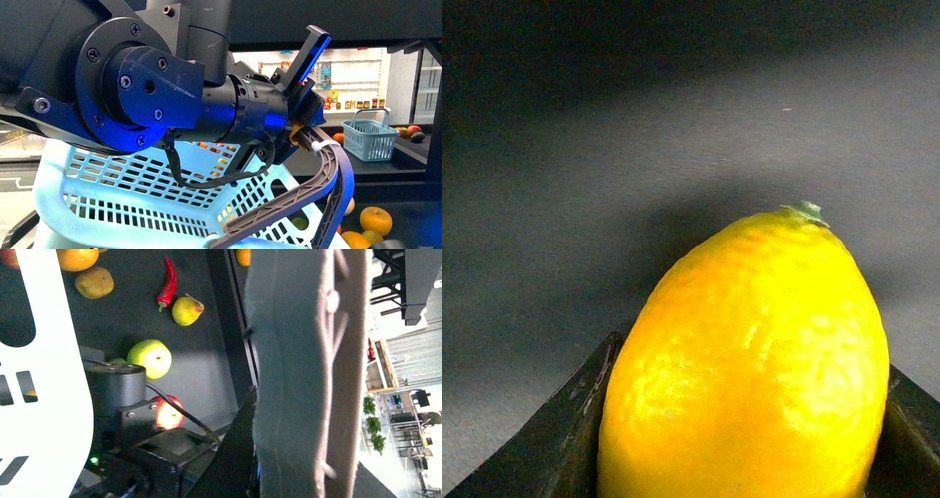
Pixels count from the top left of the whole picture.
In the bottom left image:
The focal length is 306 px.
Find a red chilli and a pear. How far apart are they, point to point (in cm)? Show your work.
Red chilli: pixel (167, 283), depth ≈ 74.1 cm
Pear: pixel (187, 310), depth ≈ 72.9 cm
Gap in the image plane ≈ 8.2 cm
Depth gap = 74.1 − 72.9 = 1.2 cm
Straight-line distance = √(gap in the image plane² + depth gap²) = √(8.2² + 1.2²) = 8.3 cm
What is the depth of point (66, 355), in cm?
21.0
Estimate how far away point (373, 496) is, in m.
0.061
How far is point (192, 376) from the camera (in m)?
0.758
